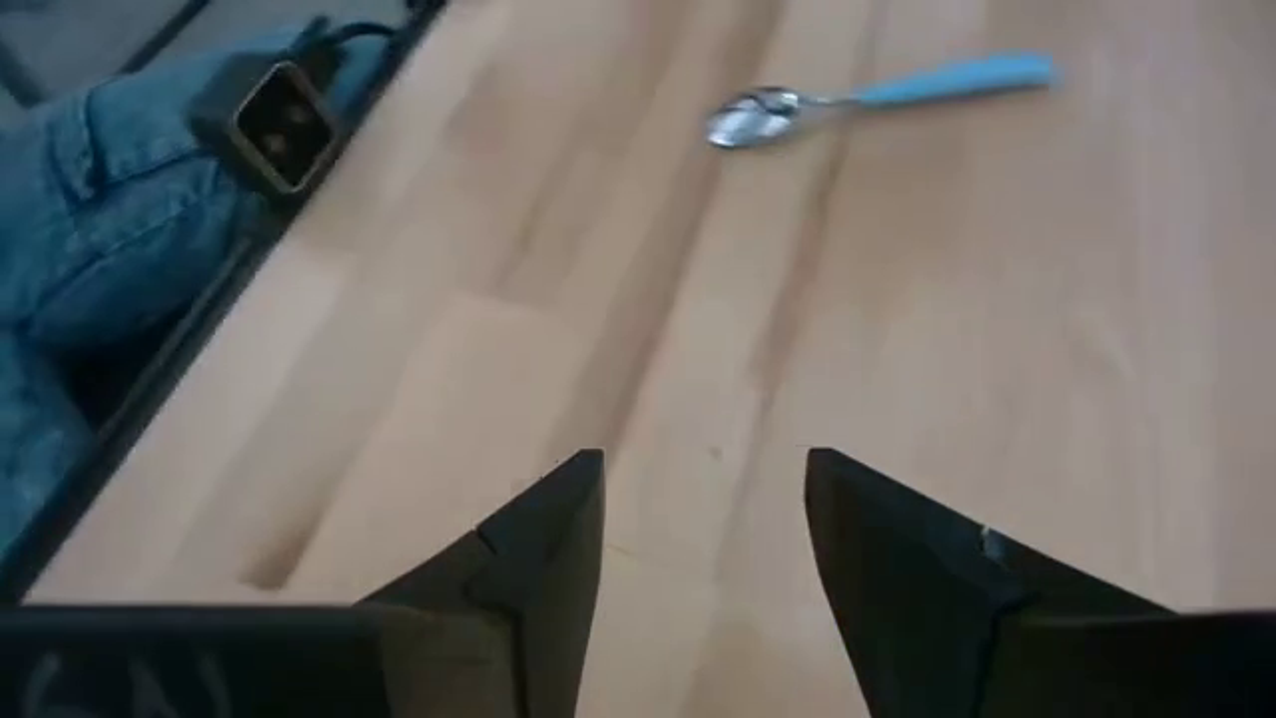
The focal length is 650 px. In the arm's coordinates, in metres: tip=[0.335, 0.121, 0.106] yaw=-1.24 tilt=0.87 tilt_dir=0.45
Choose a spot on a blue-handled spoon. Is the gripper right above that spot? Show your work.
Blue-handled spoon: pixel (760, 116)
Where the gripper would land: (726, 586)
Error right in the image ≈ 0.029 m
Error up in the image ≈ 0.202 m
Image right, in the arm's axes = (cos(yaw), sin(yaw)) = (cos(-1.24), sin(-1.24)) = (0.325, -0.946)
Image up, in the arm's axes = (-sin(yaw), cos(yaw)) = (0.946, 0.325)
Move = error right × image right + error up × image up = 0.029 × (0.325, -0.946) + 0.202 × (0.946, 0.325) = (0.201, 0.038) m
New position = tip + move = (0.335, 0.121) + (0.201, 0.038) = (0.536, 0.159) m
Length of the move = √(0.201² + 0.038²) = 0.205 m
Lined up (within 0.02 m)? 0.205 ≥ 0.02, so no
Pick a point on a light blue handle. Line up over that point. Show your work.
Light blue handle: pixel (1017, 70)
Where the gripper would land: (726, 586)
Error right in the image ≈ 0.143 m
Error up in the image ≈ 0.214 m
Image right, in the arm's axes = (cos(yaw), sin(yaw)) = (cos(-1.24), sin(-1.24)) = (0.325, -0.946)
Image up, in the arm's axes = (-sin(yaw), cos(yaw)) = (0.946, 0.325)
Move = error right × image right + error up × image up = 0.143 × (0.325, -0.946) + 0.214 × (0.946, 0.325) = (0.249, -0.066) m
New position = tip + move = (0.335, 0.121) + (0.249, -0.066) = (0.584, 0.055) m
Length of the move = √(0.249² + (-0.066)²) = 0.258 m
Lined up before the move (within 0.02 m)? 0.258 ≥ 0.02, so no
